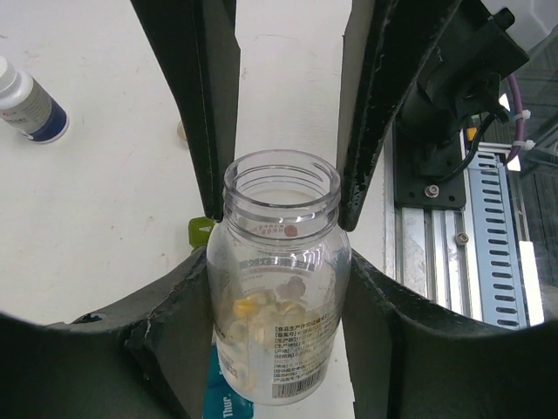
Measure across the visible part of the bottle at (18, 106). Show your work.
Actual size ≈ 4.8 cm
Edge pixels: (5, 120), (40, 86)
Apparent size = √((40 − 5)² + (120 − 86)²) = 49 px
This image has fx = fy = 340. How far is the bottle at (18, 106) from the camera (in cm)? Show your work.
Depth = focal length × actual size ÷ apparent size = 340 × 4.8 ÷ 49 = 33.3 cm
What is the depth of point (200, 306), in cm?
11.2
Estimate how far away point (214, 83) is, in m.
0.08
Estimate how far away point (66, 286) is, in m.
0.32
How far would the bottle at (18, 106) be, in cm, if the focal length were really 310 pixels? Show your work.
Depth = focal length × actual size ÷ apparent size = 310 × 4.8 ÷ 49 = 30.4 cm
